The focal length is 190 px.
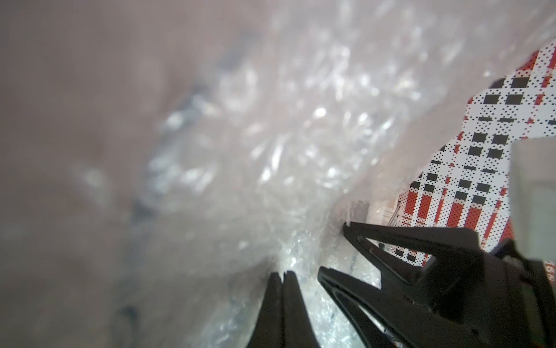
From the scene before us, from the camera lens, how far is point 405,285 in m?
0.153

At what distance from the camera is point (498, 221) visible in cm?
46.5

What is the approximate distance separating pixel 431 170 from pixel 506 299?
0.527 meters

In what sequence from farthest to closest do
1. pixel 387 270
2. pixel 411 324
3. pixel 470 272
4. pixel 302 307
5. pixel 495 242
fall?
1. pixel 495 242
2. pixel 387 270
3. pixel 470 272
4. pixel 411 324
5. pixel 302 307

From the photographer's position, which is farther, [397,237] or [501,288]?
[397,237]

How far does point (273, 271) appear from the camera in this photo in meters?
0.107

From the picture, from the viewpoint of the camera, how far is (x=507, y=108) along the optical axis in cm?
42.1

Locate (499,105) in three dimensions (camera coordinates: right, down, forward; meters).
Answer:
(0.483, -0.137, 0.428)

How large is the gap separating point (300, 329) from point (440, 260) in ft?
0.396

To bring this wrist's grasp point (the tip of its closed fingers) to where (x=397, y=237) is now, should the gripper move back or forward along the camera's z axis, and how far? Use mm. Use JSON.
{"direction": "forward", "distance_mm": 44}

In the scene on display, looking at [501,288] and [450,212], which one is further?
[450,212]

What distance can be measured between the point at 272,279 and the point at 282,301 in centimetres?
1.2

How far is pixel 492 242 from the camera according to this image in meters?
0.478

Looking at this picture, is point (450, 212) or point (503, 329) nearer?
point (503, 329)

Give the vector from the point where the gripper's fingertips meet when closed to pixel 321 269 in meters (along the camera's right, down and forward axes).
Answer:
(0.028, 0.013, 0.039)

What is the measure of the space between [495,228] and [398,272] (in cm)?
53.7

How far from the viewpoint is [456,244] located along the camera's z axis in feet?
0.403

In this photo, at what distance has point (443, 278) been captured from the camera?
0.133 metres

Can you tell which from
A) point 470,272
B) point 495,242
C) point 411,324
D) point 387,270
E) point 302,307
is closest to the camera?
point 302,307

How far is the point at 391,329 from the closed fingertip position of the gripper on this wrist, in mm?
62

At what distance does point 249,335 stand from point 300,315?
5.6 centimetres

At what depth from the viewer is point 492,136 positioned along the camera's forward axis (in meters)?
0.445

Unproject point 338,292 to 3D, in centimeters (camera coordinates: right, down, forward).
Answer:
(4.0, 7.6, 13.2)

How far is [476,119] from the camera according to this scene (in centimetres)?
45.5

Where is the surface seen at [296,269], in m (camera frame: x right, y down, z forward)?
(0.010, 0.057, 0.123)

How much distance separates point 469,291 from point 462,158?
0.510 metres
